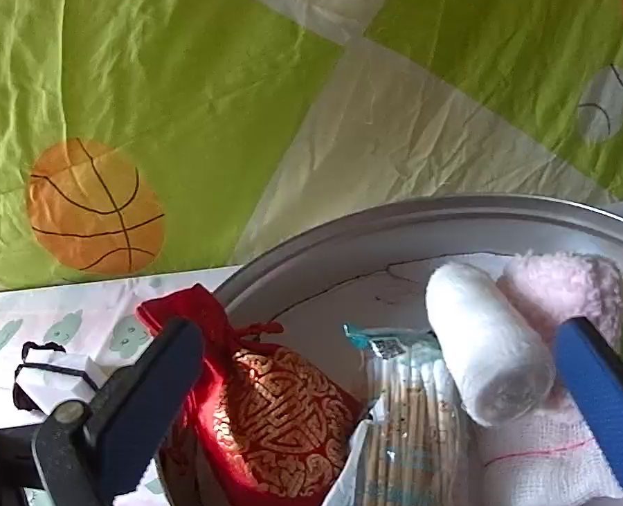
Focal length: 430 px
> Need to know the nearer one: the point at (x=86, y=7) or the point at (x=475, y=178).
The point at (x=86, y=7).
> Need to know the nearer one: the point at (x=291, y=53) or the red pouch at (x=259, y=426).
The red pouch at (x=259, y=426).
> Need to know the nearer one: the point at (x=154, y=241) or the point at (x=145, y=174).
The point at (x=145, y=174).
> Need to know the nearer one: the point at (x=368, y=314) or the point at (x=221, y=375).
The point at (x=221, y=375).
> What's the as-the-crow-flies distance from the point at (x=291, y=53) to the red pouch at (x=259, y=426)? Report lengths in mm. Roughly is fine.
235 mm.
